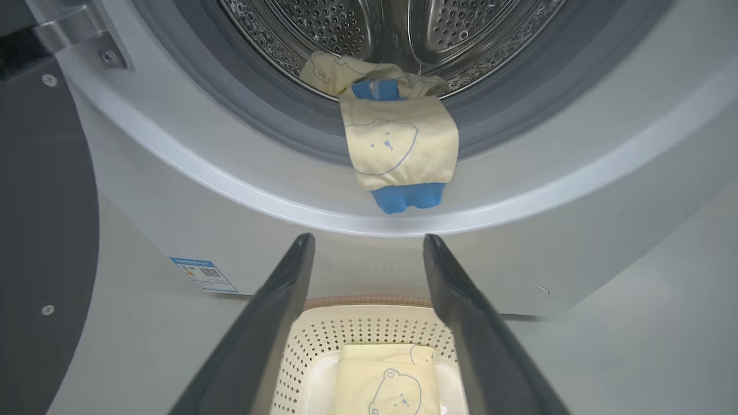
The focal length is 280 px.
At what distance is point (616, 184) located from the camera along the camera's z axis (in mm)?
216

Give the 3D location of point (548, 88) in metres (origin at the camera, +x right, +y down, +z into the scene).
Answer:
(0.119, -0.074, 0.184)

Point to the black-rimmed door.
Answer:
(46,230)

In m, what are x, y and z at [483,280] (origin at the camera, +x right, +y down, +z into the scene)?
(0.144, 0.101, 0.352)

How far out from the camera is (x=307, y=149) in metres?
0.243

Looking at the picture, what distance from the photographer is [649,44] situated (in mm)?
158

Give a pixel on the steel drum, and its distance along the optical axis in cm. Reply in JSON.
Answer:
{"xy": [375, 29], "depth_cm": 47.1}

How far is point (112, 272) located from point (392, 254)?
551 mm

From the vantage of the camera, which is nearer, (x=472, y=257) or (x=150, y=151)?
(x=150, y=151)

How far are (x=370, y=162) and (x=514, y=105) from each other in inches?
4.41

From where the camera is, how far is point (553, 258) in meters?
0.303

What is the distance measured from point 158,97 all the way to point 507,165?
288 millimetres

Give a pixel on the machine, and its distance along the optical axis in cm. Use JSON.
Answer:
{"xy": [369, 239], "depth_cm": 30.3}

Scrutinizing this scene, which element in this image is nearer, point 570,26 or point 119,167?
point 570,26

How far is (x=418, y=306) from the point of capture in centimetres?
33.7

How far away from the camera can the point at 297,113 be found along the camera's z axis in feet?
0.759

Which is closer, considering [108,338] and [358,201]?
[358,201]

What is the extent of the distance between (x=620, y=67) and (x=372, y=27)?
0.395m

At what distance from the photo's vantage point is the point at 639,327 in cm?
43.6

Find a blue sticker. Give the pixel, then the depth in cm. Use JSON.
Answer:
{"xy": [204, 276], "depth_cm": 43.5}

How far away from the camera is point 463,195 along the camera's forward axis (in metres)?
0.267
